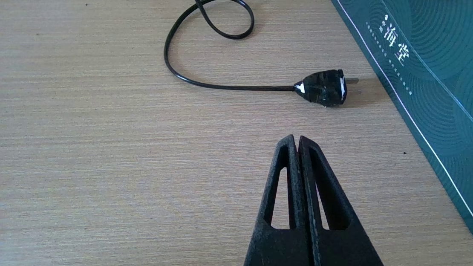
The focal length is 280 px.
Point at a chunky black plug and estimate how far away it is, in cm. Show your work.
Location: (322, 88)
Endpoints: (298, 93), (346, 85)
Span in pixels = √((346 - 298)² + (93 - 85)²) = 49 px
Real span ≈ 4.6 cm
Depth = focal length × real span / span in pixels = 280 × 4.6 / 49 = 26.3 cm
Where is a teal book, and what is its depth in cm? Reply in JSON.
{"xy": [453, 51], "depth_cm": 20.3}
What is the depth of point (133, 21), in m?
0.299
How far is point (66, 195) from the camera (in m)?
0.220
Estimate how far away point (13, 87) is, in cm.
25.8
